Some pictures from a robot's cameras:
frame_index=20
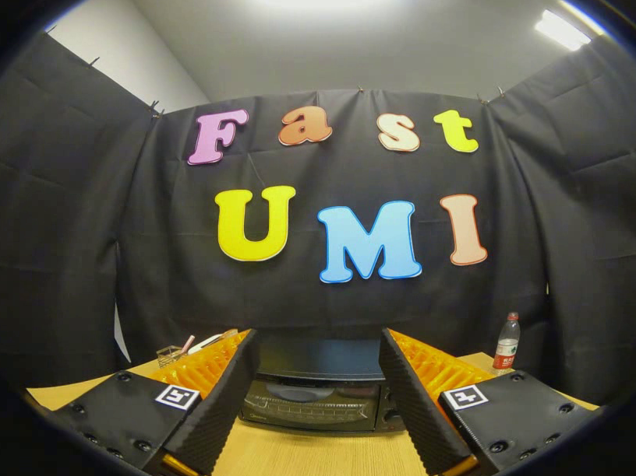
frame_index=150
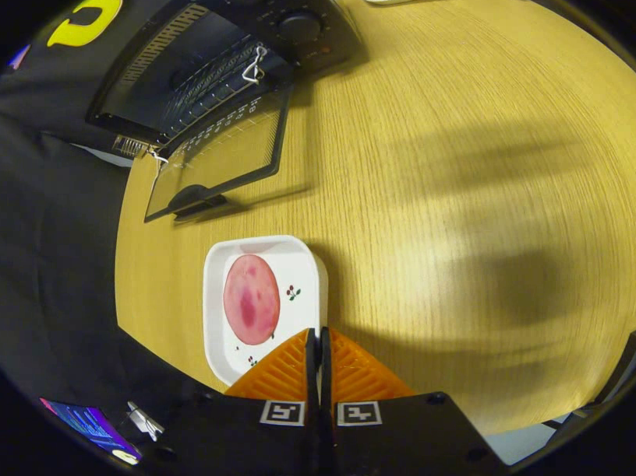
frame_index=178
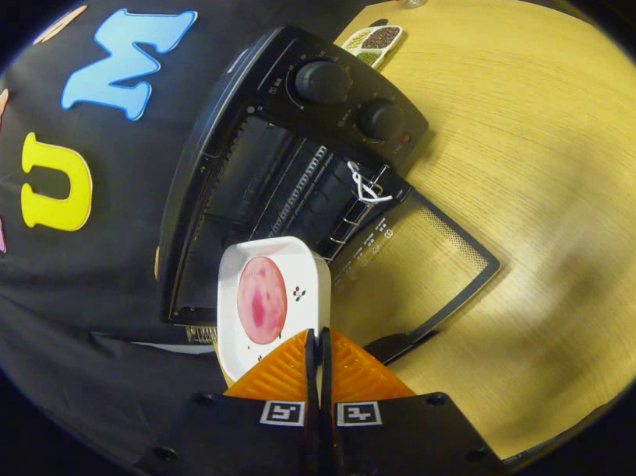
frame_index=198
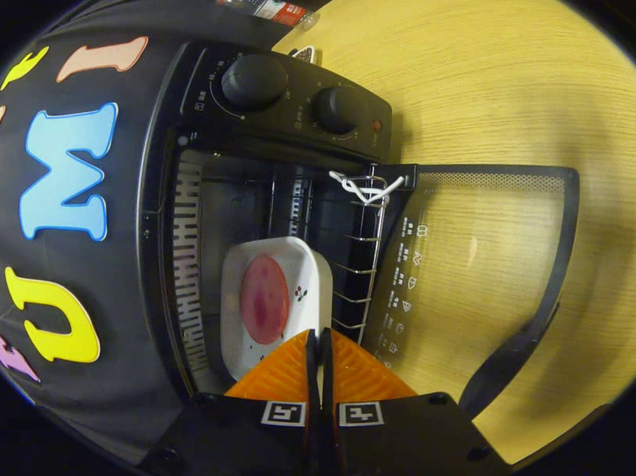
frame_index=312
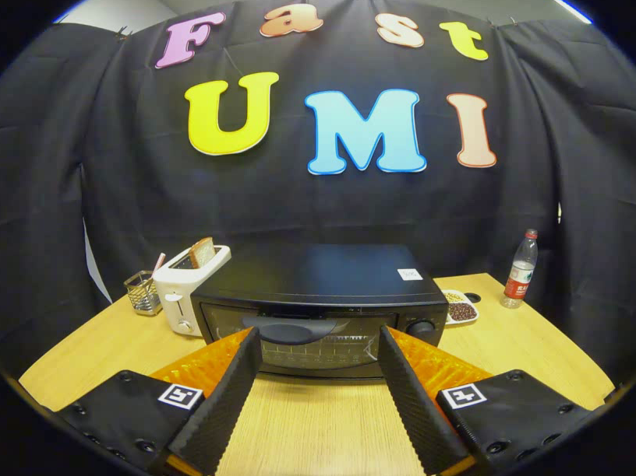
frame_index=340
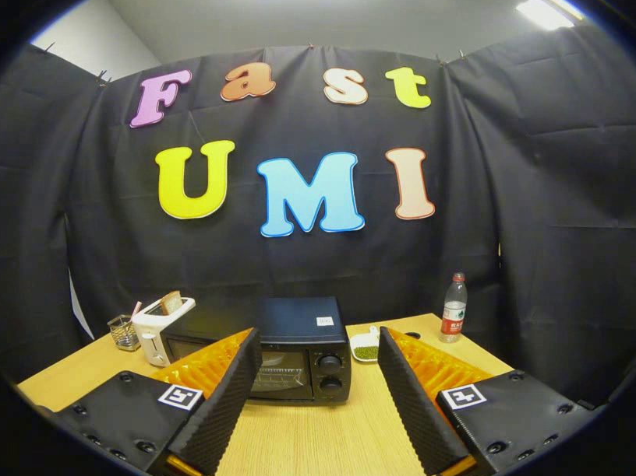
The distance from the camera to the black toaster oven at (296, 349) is three hundred forty-seven millimetres.
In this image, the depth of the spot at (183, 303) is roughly five hundred seventy-nine millimetres.
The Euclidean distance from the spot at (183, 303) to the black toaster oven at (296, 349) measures three hundred ninety-eight millimetres.
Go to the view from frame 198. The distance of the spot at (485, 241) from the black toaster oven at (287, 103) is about one hundred sixty-five millimetres.
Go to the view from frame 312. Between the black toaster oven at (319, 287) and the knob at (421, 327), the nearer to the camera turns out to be the knob.
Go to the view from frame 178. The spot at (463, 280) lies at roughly one hundred eighty-one millimetres from the camera.
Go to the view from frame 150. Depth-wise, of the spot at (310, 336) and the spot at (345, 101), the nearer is the spot at (310, 336).
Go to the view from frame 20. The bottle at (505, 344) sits four hundred forty-two millimetres from the camera.
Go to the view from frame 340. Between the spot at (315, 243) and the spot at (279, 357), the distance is five hundred fifty-two millimetres.
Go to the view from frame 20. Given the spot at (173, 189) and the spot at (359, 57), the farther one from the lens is the spot at (359, 57).
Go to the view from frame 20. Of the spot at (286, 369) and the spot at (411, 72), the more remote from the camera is the spot at (411, 72).
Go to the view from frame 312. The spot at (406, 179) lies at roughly seven hundred eighteen millimetres from the camera.
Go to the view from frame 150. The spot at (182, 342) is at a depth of two hundred seventy-nine millimetres.
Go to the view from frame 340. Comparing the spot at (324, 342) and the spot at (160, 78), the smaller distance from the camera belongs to the spot at (324, 342).
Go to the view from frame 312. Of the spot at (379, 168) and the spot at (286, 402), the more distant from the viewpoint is the spot at (379, 168).
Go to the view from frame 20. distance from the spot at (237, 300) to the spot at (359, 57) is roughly one thousand nine hundred three millimetres
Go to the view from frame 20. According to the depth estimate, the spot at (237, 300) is eight hundred thirty millimetres from the camera.
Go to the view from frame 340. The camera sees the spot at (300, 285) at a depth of eight hundred sixty-two millimetres.
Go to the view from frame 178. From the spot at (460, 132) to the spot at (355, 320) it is two hundred fifty-three millimetres.
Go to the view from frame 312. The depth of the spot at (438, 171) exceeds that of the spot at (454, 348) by three hundred forty-three millimetres.
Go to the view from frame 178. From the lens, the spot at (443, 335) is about one hundred eighty-three millimetres away.
